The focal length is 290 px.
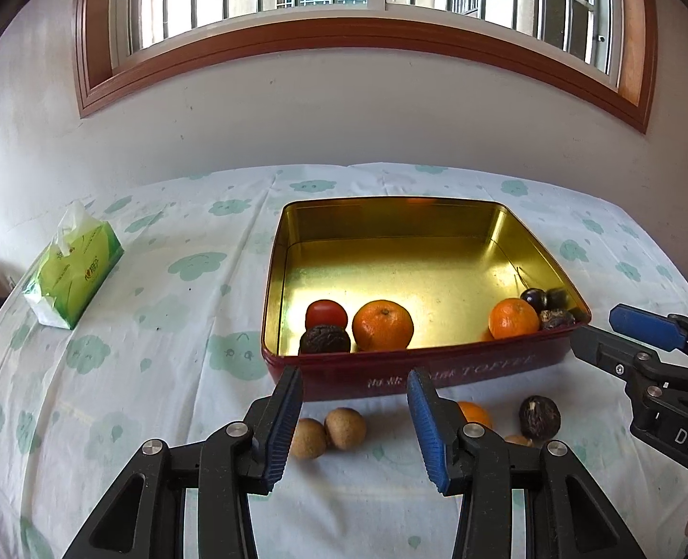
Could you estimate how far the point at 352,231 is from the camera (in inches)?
11.96

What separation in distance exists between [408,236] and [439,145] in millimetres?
373

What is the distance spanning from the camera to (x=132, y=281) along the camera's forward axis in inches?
10.61

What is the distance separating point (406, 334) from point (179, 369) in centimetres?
17.2

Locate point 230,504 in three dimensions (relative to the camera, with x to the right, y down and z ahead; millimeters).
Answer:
(-25, 48, 46)

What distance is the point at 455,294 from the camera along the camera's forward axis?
251mm

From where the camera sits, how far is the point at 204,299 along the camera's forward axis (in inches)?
9.79

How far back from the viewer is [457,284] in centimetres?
26.0

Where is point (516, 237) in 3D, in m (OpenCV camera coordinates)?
(0.179, -0.046, 0.266)

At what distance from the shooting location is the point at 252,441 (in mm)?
71

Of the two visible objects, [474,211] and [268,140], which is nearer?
[474,211]

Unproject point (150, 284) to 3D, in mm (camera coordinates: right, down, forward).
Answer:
(-208, 2, 266)

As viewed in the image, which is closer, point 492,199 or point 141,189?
point 492,199

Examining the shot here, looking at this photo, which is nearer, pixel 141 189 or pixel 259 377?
pixel 259 377

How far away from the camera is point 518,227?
0.845 ft

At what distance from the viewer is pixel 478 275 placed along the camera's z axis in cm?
27.0

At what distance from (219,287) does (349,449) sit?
7.33 inches

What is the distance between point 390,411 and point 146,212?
463 millimetres

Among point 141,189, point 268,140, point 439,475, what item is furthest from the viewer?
point 268,140

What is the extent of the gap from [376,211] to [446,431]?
0.24 meters

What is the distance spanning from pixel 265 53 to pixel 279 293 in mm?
520

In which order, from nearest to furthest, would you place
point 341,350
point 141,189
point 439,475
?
point 439,475 < point 341,350 < point 141,189

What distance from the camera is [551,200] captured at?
0.42 m
